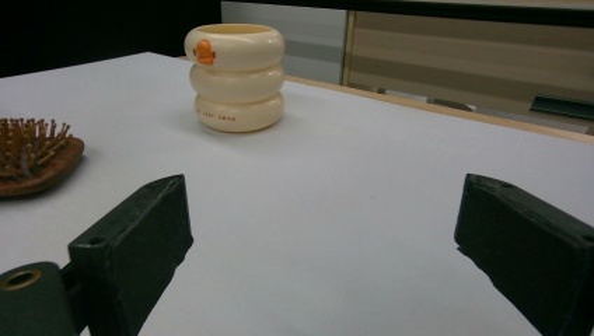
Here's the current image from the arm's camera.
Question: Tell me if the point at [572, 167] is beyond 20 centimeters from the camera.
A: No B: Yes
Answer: B

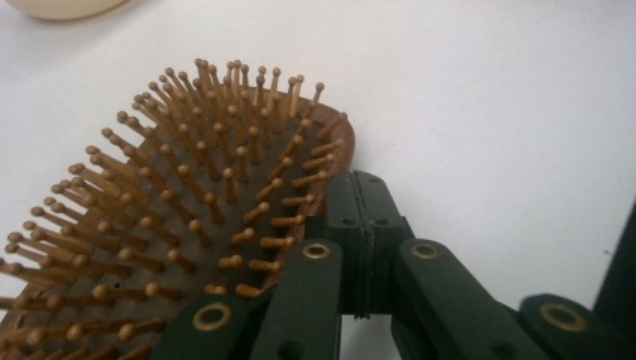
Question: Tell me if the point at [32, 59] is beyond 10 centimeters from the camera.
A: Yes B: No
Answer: A

